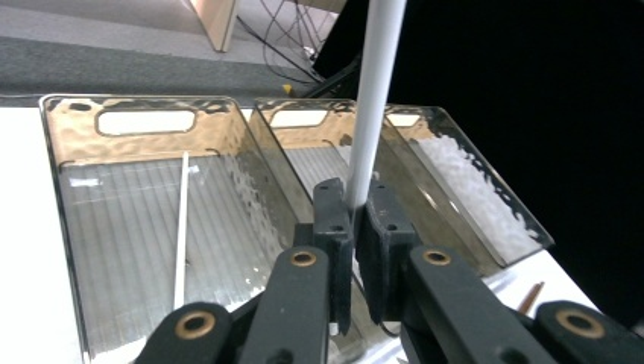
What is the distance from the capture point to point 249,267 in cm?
30.7

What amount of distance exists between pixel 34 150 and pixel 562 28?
1.01m

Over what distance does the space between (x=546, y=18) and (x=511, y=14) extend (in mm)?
89

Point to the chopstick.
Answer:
[375, 91]

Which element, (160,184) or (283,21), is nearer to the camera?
(160,184)

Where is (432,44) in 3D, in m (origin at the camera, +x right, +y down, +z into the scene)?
(0.351, -0.438, 1.043)

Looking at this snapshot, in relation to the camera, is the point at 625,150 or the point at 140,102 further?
the point at 625,150

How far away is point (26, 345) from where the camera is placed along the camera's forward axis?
0.693 ft

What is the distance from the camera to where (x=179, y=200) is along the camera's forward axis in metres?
0.32

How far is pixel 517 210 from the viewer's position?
464mm

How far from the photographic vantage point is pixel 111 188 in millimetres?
297

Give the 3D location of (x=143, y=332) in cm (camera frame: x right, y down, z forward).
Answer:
(-13.1, 11.1, 24.0)

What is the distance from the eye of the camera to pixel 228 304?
0.914 feet

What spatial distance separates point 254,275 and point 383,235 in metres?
0.25

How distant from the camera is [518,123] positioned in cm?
86.9

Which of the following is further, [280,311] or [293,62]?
[293,62]

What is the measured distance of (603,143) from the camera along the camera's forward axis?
73.9cm

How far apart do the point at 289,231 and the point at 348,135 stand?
9.27 inches
